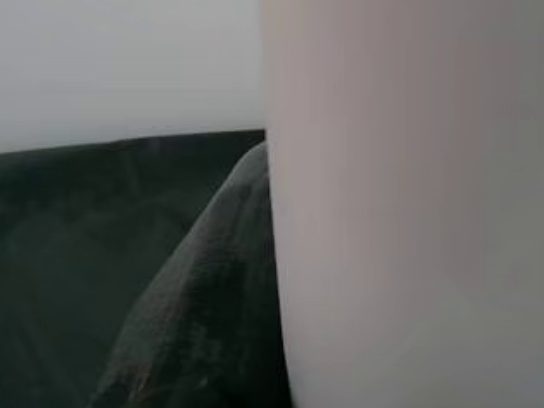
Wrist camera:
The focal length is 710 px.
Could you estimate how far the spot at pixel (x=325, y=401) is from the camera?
0.062 m, roughly.
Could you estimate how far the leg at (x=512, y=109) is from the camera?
0.051 m, roughly.
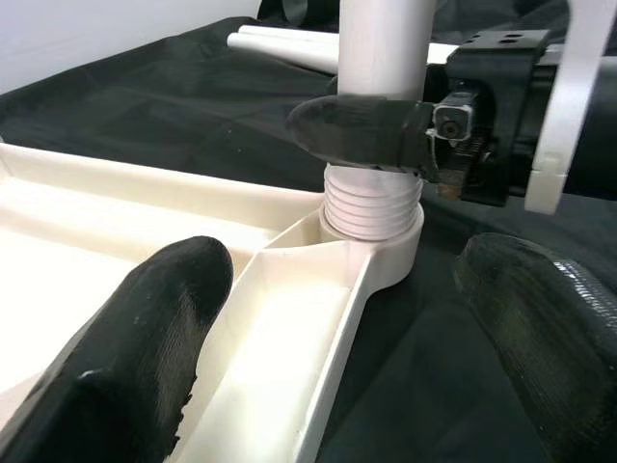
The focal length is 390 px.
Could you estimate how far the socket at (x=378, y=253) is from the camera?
0.213 m, roughly.
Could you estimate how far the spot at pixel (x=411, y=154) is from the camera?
0.145 m, roughly.
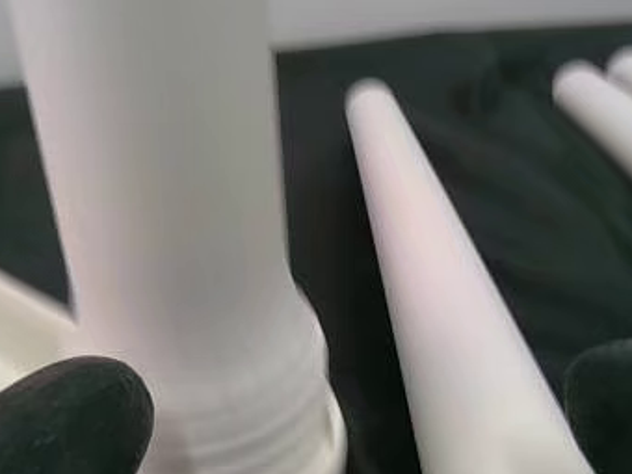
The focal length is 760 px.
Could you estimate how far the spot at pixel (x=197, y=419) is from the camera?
0.126 m, roughly.
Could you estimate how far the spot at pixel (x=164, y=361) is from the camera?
0.122 m, roughly.
